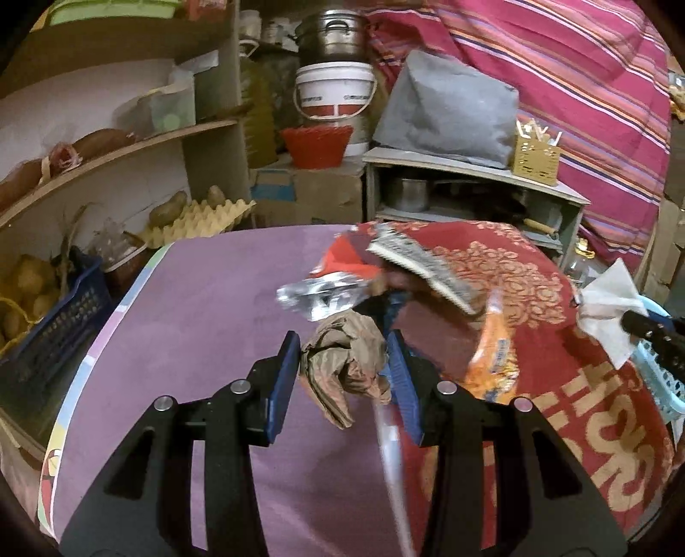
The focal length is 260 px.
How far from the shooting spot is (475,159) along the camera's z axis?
2.308 feet

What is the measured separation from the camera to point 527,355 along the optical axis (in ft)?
0.700

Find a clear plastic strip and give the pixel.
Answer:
(392, 450)

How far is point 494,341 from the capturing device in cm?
17.3

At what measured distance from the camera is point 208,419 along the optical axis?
0.058 meters

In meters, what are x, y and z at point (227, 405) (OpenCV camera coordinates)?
(-0.034, 0.039, 0.065)

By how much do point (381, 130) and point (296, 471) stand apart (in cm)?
98.8

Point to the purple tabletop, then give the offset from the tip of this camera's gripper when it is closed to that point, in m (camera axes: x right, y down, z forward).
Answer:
(193, 321), offset (-0.174, 0.023, 0.140)

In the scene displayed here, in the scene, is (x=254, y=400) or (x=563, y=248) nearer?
(x=254, y=400)

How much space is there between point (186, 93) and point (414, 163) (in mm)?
654

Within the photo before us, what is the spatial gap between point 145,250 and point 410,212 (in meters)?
0.794

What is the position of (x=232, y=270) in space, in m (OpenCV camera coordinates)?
(-0.156, -0.004, 0.353)

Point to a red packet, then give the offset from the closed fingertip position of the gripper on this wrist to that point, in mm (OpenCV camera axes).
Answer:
(347,262), offset (4, -42, 46)

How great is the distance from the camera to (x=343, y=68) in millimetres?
703

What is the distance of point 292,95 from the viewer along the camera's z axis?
87.3 cm

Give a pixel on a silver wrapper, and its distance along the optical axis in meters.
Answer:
[317,296], 0.163 meters

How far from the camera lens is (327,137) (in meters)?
0.690

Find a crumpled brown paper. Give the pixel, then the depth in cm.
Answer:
(347, 369), 11.1 cm

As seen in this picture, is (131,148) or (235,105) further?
(235,105)

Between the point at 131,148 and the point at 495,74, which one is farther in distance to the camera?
the point at 495,74

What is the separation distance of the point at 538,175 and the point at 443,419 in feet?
2.797

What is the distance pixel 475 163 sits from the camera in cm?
70.6

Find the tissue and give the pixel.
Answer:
(608,309)
